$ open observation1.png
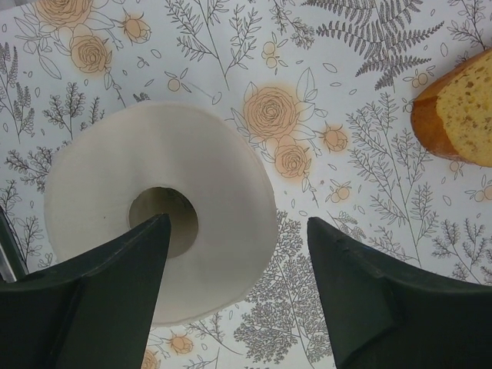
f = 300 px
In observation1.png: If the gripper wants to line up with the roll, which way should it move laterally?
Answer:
left
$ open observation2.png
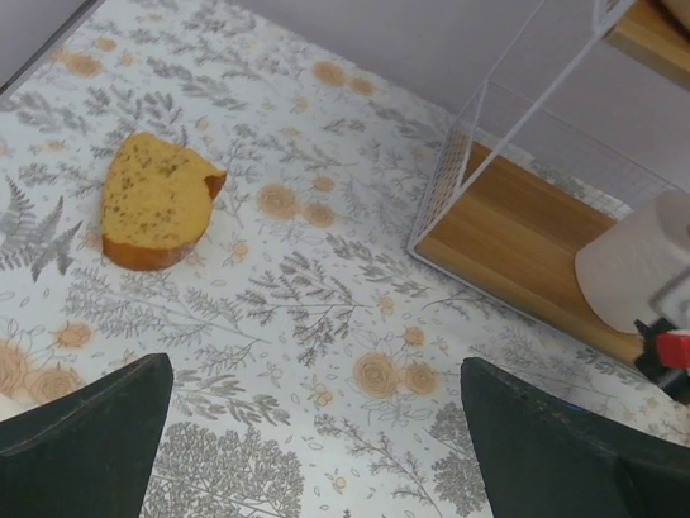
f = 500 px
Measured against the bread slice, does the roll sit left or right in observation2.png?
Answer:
right
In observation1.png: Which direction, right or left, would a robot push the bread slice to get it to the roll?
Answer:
left
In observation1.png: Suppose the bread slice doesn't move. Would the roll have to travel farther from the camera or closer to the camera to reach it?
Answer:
farther
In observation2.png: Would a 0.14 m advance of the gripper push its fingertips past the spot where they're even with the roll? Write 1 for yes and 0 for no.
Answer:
0
